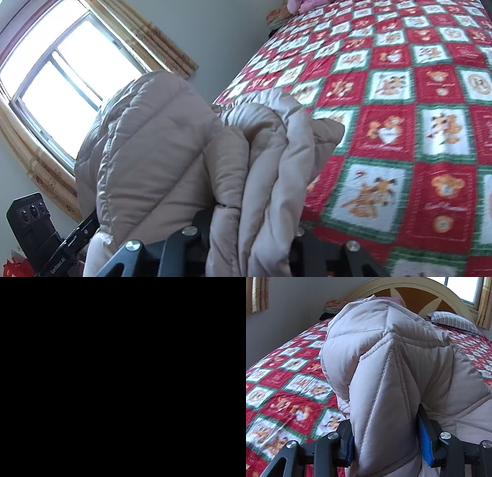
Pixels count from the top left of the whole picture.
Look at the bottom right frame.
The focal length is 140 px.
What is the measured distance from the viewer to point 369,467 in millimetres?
78

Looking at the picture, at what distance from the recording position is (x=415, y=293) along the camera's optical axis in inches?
57.23

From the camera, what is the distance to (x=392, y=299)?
56.38 inches

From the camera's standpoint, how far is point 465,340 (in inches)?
40.72

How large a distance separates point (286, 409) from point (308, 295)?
1812 millimetres

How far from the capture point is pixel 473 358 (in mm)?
654

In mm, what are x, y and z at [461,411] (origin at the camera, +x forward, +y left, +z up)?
(108, -82, -33)

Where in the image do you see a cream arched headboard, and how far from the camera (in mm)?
[410, 286], 1417 mm

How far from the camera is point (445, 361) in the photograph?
12.0cm

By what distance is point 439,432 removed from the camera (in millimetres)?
77

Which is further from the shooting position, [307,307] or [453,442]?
[307,307]

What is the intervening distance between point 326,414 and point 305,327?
1777mm

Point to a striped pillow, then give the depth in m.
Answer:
[455, 320], 1.232 m

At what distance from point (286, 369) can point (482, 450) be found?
486 millimetres

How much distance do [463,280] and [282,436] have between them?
2291mm

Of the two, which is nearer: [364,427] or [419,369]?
[364,427]

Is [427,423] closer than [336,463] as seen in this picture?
No

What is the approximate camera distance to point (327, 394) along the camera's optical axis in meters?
0.332

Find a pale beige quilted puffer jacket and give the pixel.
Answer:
(386, 359)

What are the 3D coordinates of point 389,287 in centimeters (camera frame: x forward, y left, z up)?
(146.8, -22.0, 106.9)
